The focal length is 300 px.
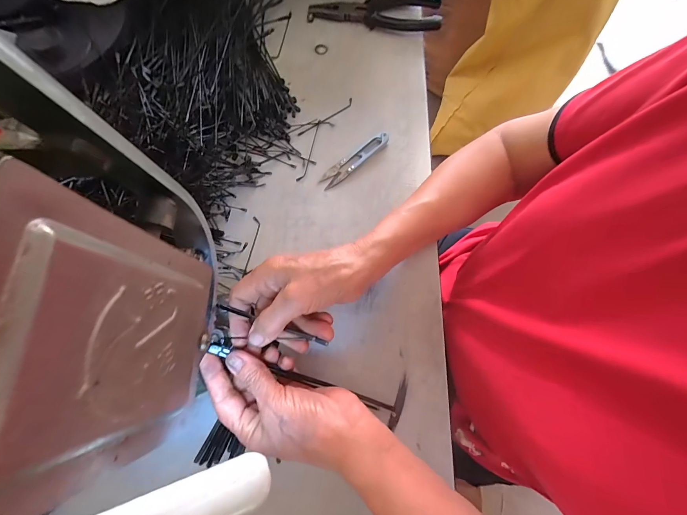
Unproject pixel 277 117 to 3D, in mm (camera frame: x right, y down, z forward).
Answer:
(-83, -176, 376)

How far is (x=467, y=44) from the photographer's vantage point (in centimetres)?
101.7

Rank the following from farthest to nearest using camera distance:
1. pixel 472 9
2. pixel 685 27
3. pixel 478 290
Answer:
pixel 685 27
pixel 472 9
pixel 478 290

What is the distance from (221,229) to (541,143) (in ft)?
1.115

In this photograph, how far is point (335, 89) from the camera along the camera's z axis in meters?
0.396

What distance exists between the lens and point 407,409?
0.296 metres

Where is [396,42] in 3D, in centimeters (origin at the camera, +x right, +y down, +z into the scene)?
(7.3, -29.7, 41.3)

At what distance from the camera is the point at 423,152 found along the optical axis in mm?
375

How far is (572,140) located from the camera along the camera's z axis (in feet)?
0.805

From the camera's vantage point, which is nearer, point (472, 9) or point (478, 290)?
point (478, 290)

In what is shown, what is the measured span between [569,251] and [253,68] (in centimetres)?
41.3

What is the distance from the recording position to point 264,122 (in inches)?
14.70

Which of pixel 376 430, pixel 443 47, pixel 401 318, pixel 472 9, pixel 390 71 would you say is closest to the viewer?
pixel 376 430

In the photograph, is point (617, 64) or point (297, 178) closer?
point (297, 178)

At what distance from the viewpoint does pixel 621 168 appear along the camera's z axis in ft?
0.640

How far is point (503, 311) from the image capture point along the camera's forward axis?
256 millimetres

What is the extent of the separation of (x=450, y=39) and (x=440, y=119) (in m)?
0.246

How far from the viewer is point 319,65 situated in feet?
1.335

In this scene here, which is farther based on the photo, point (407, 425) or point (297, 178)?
point (297, 178)

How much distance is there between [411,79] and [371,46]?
0.074 meters

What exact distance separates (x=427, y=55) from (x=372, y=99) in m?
0.939

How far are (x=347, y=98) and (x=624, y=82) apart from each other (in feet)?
0.909

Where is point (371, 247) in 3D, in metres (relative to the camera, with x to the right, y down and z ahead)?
(0.023, -0.008, 0.248)
